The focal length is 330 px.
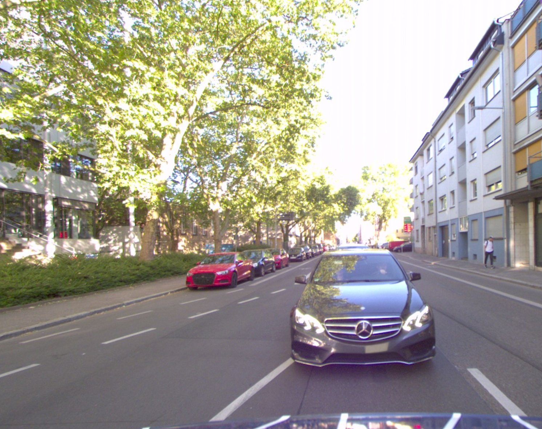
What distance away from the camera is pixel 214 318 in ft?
27.5

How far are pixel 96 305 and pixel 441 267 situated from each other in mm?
18775

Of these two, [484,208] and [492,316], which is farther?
[484,208]

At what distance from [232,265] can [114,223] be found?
37.2 m

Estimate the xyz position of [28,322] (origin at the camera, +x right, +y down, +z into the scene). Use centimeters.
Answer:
(-542, 260, 901)

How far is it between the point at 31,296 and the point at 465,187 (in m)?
25.9

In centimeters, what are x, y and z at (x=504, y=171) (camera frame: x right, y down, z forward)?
(1289, -246, 1620)

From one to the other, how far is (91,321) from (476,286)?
1234cm

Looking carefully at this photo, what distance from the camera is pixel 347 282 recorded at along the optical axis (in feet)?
22.4

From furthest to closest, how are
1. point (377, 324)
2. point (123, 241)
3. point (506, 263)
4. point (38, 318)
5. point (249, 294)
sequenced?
point (123, 241), point (506, 263), point (249, 294), point (38, 318), point (377, 324)

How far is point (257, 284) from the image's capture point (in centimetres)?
1499

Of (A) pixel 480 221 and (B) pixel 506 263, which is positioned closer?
(B) pixel 506 263

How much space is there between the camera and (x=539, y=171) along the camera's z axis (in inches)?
425

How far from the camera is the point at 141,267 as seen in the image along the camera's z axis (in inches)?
622

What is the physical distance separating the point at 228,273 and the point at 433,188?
26441 millimetres

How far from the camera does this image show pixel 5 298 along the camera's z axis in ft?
33.3

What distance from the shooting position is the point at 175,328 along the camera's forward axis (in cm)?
769

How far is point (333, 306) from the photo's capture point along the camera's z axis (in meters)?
4.08

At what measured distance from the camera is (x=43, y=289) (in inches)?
435

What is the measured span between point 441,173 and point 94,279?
28305mm

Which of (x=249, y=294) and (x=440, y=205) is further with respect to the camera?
(x=440, y=205)

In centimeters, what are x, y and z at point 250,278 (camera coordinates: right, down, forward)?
(-74, 299, 1575)

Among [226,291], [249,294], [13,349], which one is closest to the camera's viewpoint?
[13,349]
